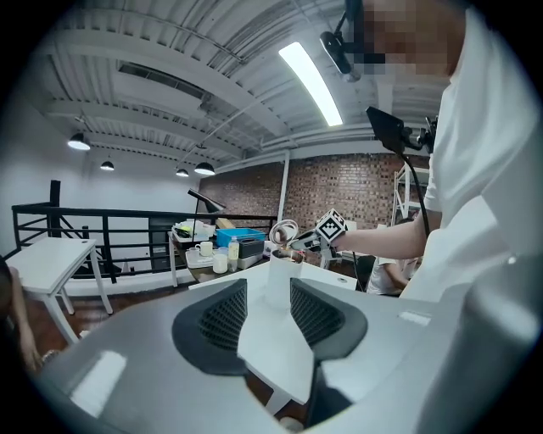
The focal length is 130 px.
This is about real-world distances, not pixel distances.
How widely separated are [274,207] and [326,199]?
1290mm

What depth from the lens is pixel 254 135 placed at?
2.886 meters

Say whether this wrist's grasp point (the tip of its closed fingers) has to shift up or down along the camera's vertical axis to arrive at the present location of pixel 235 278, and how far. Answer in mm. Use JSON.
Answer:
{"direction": "down", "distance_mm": 295}

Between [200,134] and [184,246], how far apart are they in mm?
3334

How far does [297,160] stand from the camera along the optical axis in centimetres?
277.8

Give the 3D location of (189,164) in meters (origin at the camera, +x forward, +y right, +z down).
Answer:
(5.418, -3.973, -2.537)

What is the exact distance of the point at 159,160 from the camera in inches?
175.42

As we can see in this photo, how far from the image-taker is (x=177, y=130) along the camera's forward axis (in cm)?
239.1

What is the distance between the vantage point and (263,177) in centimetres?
344.5

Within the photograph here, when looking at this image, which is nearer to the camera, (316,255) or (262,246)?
(262,246)

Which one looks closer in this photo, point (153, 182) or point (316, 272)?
point (316, 272)

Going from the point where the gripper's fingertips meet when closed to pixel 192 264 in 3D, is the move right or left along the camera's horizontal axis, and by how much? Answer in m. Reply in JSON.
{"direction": "left", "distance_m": 0.488}

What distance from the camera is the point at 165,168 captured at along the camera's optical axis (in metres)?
4.714

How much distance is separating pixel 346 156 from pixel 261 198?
2269mm

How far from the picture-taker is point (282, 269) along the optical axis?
0.459 m

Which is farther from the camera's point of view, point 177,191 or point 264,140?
point 177,191

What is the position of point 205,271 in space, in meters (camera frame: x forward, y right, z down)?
(0.684, -0.389, 0.331)

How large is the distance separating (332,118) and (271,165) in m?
2.153

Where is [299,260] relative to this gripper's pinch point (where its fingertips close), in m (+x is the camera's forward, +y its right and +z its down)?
(0.410, 0.112, 0.135)

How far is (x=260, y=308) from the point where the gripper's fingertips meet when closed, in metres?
0.479

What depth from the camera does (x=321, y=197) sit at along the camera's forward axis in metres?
2.436

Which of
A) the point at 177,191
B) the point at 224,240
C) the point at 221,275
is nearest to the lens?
the point at 221,275

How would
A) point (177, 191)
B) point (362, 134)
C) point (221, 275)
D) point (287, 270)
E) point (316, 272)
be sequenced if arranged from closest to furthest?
point (287, 270) → point (221, 275) → point (316, 272) → point (362, 134) → point (177, 191)

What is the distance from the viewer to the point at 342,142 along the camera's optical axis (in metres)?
2.146

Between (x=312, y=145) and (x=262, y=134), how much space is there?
130.4 cm

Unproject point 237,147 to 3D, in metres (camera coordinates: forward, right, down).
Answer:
(3.793, -1.062, -2.229)

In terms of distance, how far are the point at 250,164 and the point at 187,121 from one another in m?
2.127
